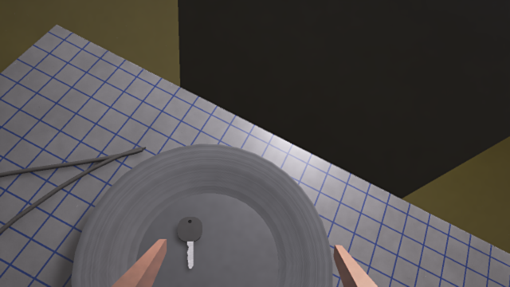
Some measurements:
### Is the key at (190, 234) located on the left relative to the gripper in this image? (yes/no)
Yes.

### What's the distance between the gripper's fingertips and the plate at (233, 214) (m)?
About 0.259m.

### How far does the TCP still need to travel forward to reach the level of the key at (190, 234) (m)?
About 0.216m.

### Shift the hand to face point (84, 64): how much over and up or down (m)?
Left 0.226m, up 0.080m.

